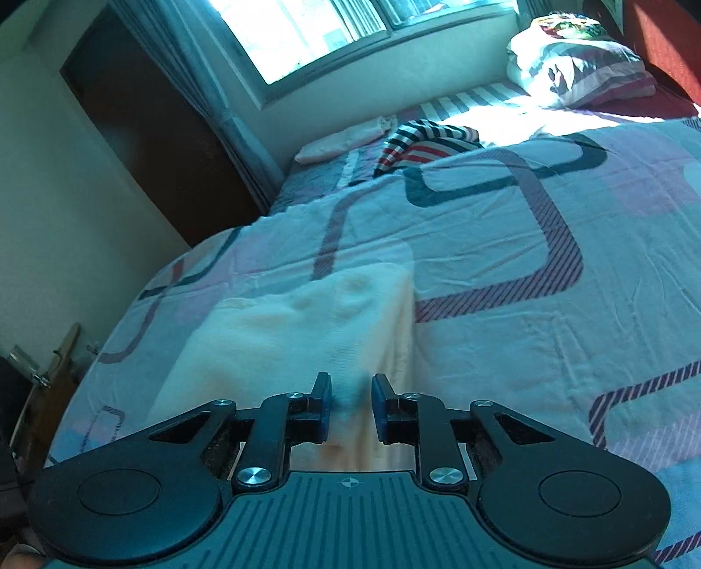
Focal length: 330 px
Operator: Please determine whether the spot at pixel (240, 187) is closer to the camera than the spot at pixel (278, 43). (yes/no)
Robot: no
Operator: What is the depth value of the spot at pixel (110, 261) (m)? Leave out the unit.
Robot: 1.87
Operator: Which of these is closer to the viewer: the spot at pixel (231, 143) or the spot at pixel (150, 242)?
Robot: spot at pixel (231, 143)
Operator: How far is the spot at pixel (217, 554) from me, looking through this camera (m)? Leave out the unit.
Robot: 0.04
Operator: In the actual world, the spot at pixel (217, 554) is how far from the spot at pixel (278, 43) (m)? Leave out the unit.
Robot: 2.24
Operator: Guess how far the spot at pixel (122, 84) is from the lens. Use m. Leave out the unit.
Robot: 1.43
